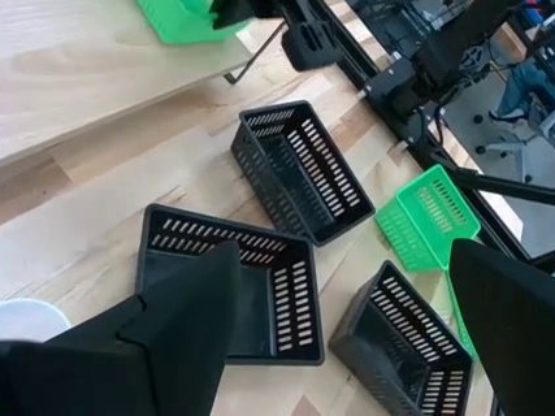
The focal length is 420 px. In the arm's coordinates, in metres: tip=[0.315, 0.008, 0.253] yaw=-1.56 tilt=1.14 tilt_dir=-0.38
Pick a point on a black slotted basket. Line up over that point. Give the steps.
Black slotted basket: at (394, 343)
Where the gripper would land: (69, 403)
Error right in the picture ≈ 0.317 m
Error up in the picture ≈ 0.095 m
Picture right, in the arm's axes = (cos(yaw), sin(yaw)) = (cos(-1.56), sin(-1.56)) = (0.011, -1.000)
Picture up, in the arm's axes = (-sin(yaw), cos(yaw)) = (1.000, 0.011)
Move = error right * picture right + error up * picture up = 0.317 * (0.011, -1.000) + 0.095 * (1.000, 0.011) = (0.098, -0.316) m
Goal = tip + move = (0.315, 0.008) + (0.098, -0.316) = (0.413, -0.308) m
Length of the move = sqrt(0.098^2 + (-0.316)^2) = 0.331 m
Lined up before the move (within 0.02 m)? 0.331 >= 0.02, so no
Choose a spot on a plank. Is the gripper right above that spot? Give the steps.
Plank: at (26, 52)
Where the gripper would land: (69, 403)
Error right in the picture ≈ -0.115 m
Error up in the picture ≈ 0.221 m
Picture right, in the arm's axes = (cos(yaw), sin(yaw)) = (cos(-1.56), sin(-1.56)) = (0.011, -1.000)
Picture up, in the arm's axes = (-sin(yaw), cos(yaw)) = (1.000, 0.011)
Move = error right * picture right + error up * picture up = -0.115 * (0.011, -1.000) + 0.221 * (1.000, 0.011) = (0.220, 0.117) m
Goal = tip + move = (0.315, 0.008) + (0.220, 0.117) = (0.535, 0.125) m
Length of the move = sqrt(0.220^2 + 0.117^2) = 0.249 m
Lined up (within 0.02 m)? 0.249 >= 0.02, so no
